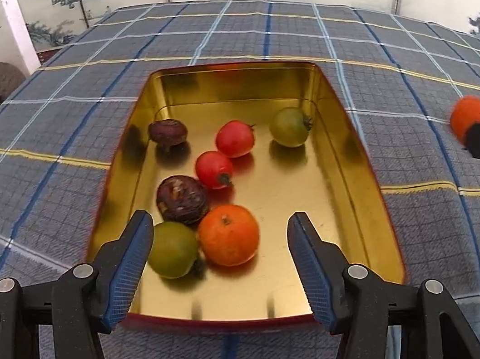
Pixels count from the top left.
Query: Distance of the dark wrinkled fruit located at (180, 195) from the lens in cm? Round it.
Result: 19 cm
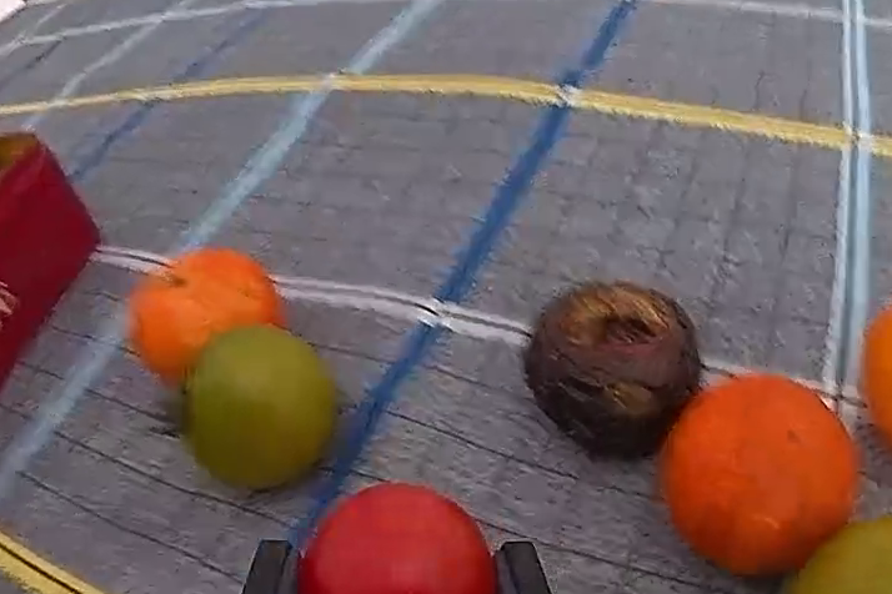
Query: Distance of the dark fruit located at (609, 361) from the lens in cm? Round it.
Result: 15 cm
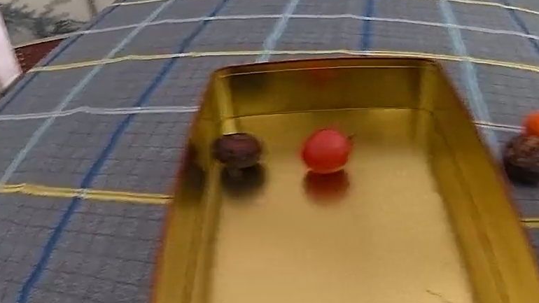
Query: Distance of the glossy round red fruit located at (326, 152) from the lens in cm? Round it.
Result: 27 cm
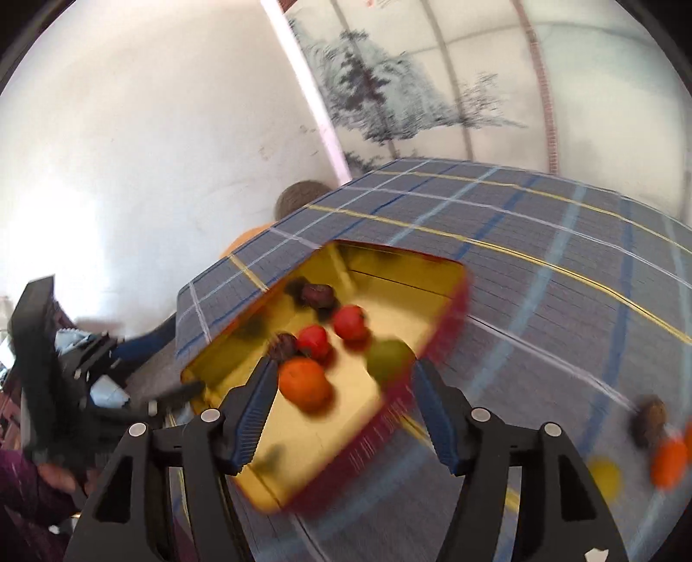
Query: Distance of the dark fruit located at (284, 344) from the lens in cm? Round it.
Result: 24 cm
